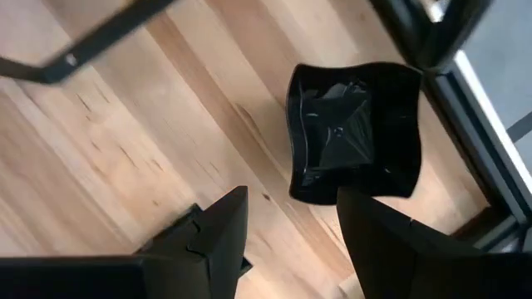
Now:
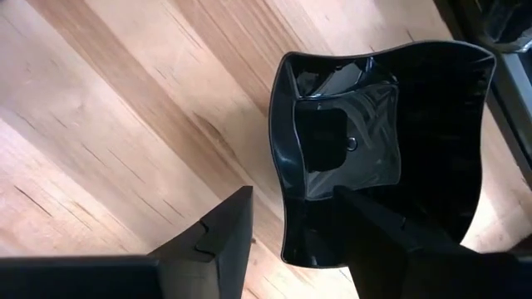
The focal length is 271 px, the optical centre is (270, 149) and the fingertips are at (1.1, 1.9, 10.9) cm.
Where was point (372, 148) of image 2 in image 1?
[354, 136]
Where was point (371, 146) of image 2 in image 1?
[353, 135]
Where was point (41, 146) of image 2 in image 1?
[138, 118]
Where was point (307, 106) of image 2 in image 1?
[310, 104]
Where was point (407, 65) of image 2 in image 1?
[372, 77]
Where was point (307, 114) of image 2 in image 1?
[310, 109]
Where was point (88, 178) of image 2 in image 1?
[165, 143]
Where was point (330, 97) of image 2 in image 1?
[326, 99]
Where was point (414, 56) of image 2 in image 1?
[374, 71]
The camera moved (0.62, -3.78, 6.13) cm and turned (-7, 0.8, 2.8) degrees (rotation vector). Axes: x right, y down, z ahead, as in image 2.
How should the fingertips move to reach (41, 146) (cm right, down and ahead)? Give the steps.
Match in image 1: (138, 118)
Lens distortion: small
Corrected for the turn = (138, 118) rotated by (7, -0.8, -2.8) degrees = (128, 90)
Parallax in x = 128 − 41 = 87 px
Pixels from centre = 128 − 270 = -142 px
Depth = (focal length × move right − pixels from centre × move ahead) / parallax = (271 × 0.62 − (-142) × 6.13) / 87 = (168.02 − (-870.46)) / 87 = 1038.48 / 87 = 11.9 cm
Right of the camera ≈ -10.2 cm
Down from the camera ≈ -0.1 cm
Offset = (right, down, depth) − fingertips = (-10.2, -0.1, 11.9) − (1.1, 1.9, 10.9) = (-11.3, -2.0, 1.0) cm
Between the fingers? no
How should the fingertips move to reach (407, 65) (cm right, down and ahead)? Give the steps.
Match in image 1: (372, 77)
Lens distortion: small
Corrected for the turn = (372, 77) rotated by (7, -0.8, -2.8) degrees = (367, 36)
Parallax in x = 367 − 407 = -40 px
Pixels from centre = 367 − 270 = 97 px
Depth = (focal length × move right − pixels from centre × move ahead) / parallax = (271 × 0.62 − 97 × 6.13) / (-40) = (168.02 − 594.61) / (-40) = -426.59 / (-40) = 10.7 cm
Right of the camera = (x − centre x) × depth / focal length = (407 − 270) × 10.7 / 271 = 5.4 cm
Down from the camera = (y − centre y) × depth / focal length = (65 − 149) × 10.7 / 271 = -3.3 cm
Offset = (right, down, depth) − fingertips = (5.4, -3.3, 10.7) − (1.1, 1.9, 10.9) = (4.3, -5.2, -0.2) cm
Between the fingers? no
